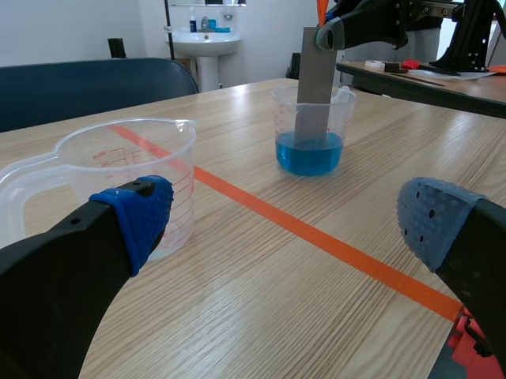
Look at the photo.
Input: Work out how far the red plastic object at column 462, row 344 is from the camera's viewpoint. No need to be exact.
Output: 179 mm
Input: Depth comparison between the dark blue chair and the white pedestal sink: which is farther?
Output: the white pedestal sink
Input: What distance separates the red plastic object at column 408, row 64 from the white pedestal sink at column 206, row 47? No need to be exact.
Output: 1557 mm
